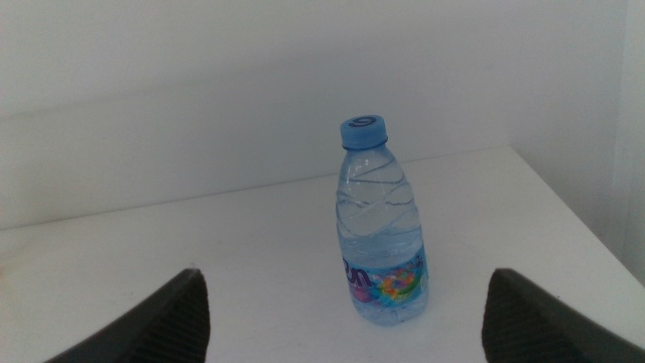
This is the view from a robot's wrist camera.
Find the distance between the point at column 201, row 213 and the point at column 484, row 254. Measure in millimeters.
About 378 mm
how far away is the point at column 246, row 190 from the camera in this shot
Measure in millimeters.
About 674 mm
Find the distance between the point at column 484, row 254 and the camera. Measure in millimeters.
About 428 mm
Which of the point at column 609, row 70 or the point at column 97, row 211 is the shorter distance from the camera?
The point at column 609, row 70
camera to the point at column 49, row 274 distance pls
Measure in millimeters.
About 546 mm
From the camera's point of view, is the point at column 201, row 213 more than 1000 mm away?
No
